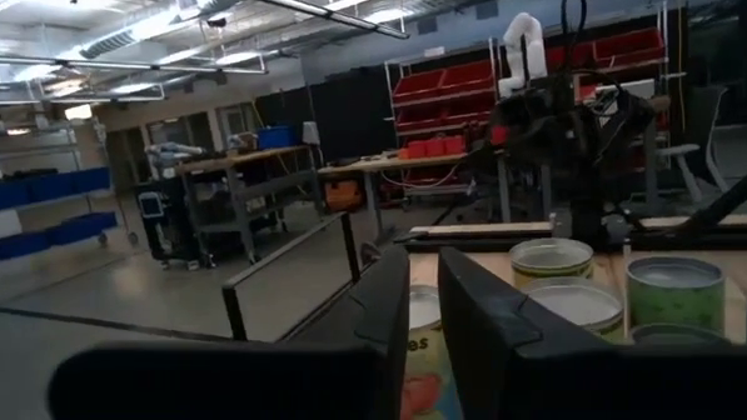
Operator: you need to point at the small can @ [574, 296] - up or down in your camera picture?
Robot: Down
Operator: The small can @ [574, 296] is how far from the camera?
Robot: 0.274 m
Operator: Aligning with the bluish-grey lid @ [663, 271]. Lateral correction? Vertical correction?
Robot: 0.204 m right, 0.108 m down
